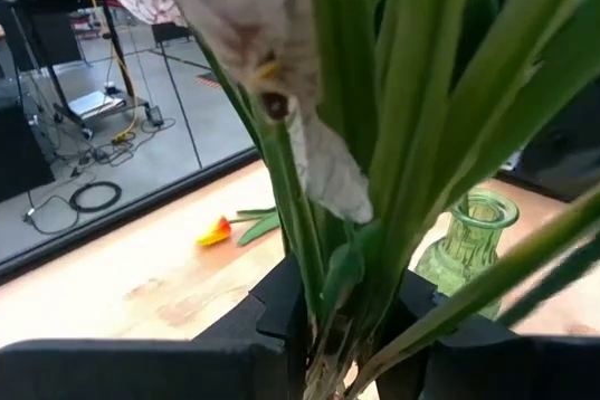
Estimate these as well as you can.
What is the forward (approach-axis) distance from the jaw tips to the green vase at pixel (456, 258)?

16.3 centimeters

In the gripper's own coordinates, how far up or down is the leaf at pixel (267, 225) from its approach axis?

Down 13.1 centimeters

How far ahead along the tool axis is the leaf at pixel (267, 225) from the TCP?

33.2 centimeters

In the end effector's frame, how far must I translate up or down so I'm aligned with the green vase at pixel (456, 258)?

Down 8.7 centimeters

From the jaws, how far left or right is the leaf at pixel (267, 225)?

Left 4.6 centimeters

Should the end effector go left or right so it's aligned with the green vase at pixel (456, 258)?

Right

